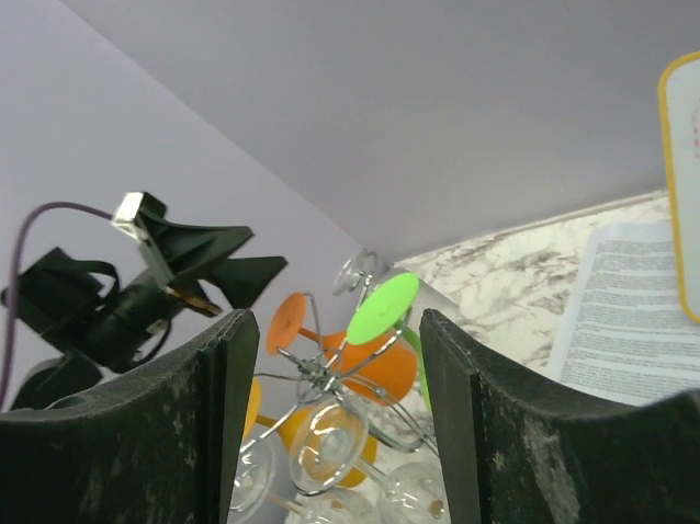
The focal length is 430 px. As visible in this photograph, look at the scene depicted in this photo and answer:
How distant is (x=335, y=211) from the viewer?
3.296ft

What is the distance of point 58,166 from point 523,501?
2.804 feet

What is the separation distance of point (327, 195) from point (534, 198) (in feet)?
1.424

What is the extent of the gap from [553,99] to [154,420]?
64.8 centimetres

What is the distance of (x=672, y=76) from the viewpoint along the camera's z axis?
0.420 metres

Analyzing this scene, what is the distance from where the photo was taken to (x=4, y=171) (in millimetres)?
672

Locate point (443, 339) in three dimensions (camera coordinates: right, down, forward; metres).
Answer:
(0.024, 0.020, 0.111)

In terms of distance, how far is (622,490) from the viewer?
4.3cm

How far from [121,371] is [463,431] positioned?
1.299 feet

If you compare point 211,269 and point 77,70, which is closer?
point 211,269

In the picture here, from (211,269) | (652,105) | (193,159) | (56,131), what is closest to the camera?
(211,269)

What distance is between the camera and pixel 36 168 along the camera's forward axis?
0.697 meters

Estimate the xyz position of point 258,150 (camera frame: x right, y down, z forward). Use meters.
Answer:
(-0.195, -0.237, 0.919)

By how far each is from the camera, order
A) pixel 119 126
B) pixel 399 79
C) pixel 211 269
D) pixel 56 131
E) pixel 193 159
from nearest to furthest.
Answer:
1. pixel 211 269
2. pixel 399 79
3. pixel 56 131
4. pixel 119 126
5. pixel 193 159

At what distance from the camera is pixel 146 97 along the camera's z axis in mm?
827

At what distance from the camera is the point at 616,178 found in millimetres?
649

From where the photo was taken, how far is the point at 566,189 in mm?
703

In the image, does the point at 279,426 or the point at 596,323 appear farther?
the point at 596,323

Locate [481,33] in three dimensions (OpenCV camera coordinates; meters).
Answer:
(0.167, -0.292, 0.544)

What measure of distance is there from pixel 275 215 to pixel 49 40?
501mm

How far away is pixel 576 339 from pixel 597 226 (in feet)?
0.679

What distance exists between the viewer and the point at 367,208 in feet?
3.130

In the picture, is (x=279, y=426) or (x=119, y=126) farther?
(x=119, y=126)
